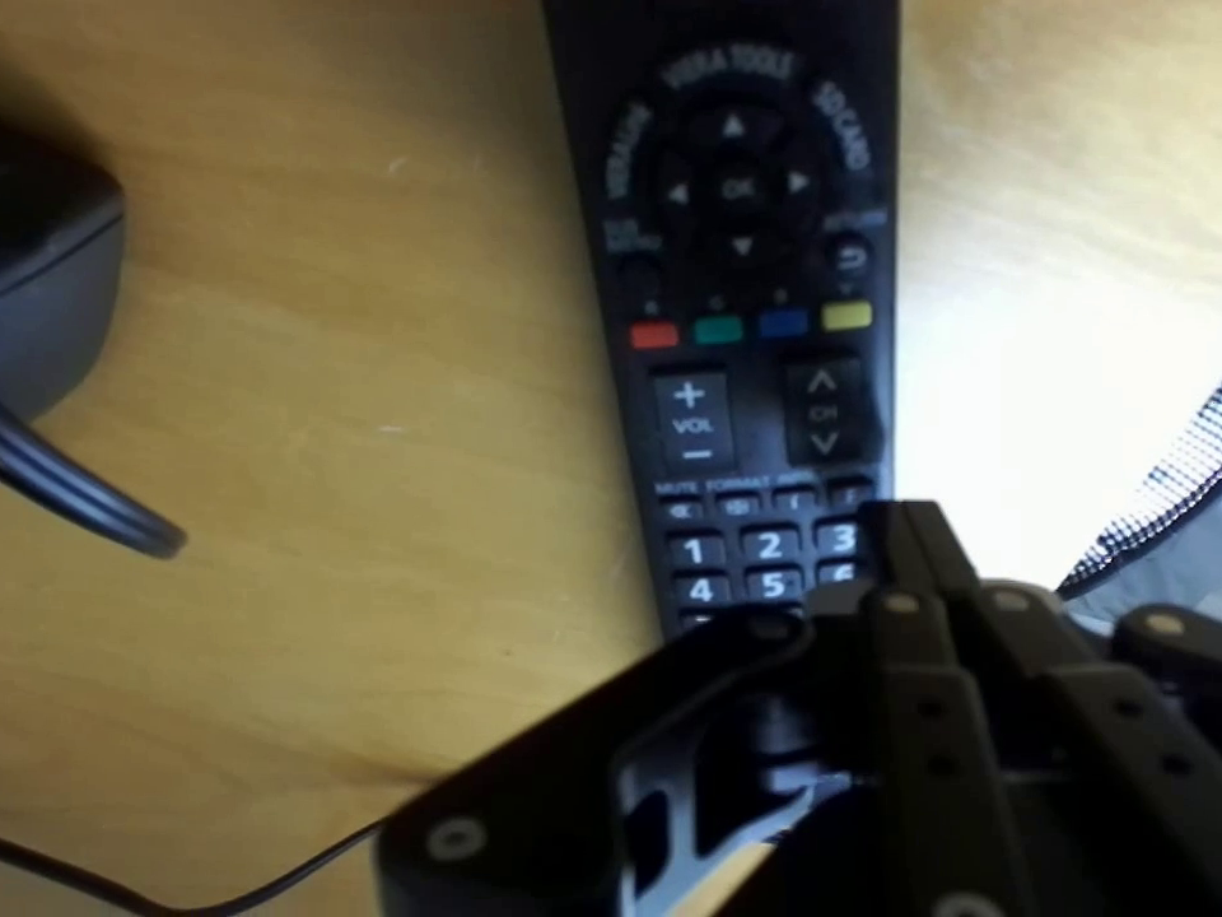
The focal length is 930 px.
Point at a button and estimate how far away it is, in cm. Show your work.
Location: (690, 392)
Opposite edges: (660, 426), (730, 418)
Size in pixels = sqrt((730 - 660)^2 + (426 - 418)^2) = 70 px
Actual size: about 1.3 cm
Distance from the camera = focal length * actual size / size in pixels = 930 * 1.3 / 70 = 17.3 cm
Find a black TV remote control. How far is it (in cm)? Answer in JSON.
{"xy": [730, 93], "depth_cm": 13.4}
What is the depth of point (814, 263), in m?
0.149
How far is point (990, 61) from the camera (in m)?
0.153
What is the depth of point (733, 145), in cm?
13.8
